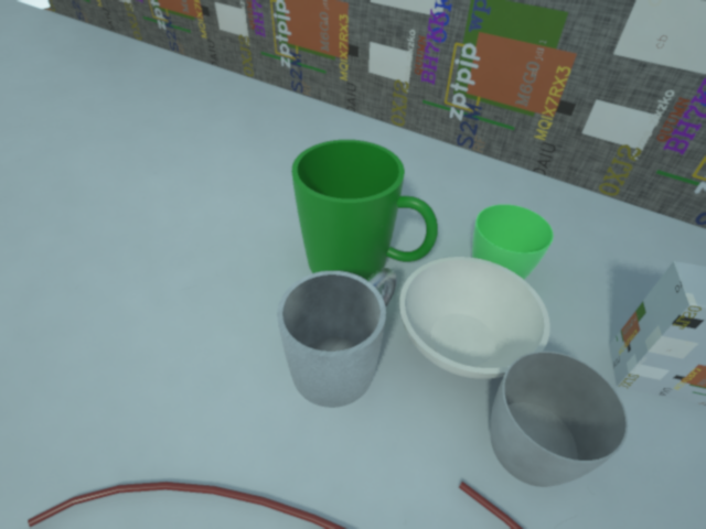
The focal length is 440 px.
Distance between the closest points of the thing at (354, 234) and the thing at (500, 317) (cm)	1.1
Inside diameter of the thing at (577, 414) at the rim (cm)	6.8
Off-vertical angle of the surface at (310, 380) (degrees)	3
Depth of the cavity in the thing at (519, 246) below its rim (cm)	5.1
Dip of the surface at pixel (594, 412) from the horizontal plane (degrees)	85
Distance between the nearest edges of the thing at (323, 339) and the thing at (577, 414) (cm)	7.8
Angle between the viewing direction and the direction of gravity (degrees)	45
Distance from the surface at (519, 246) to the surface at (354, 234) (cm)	17.4
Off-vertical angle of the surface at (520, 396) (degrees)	12
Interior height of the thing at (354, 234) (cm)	10.0
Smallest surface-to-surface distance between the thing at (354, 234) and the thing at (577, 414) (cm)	12.1
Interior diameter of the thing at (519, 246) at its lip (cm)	6.3
